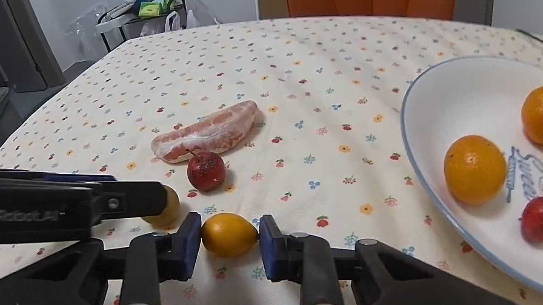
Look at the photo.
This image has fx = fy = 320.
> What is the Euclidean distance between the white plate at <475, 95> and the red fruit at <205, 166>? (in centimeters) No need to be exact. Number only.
21
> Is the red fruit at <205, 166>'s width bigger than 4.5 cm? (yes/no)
No
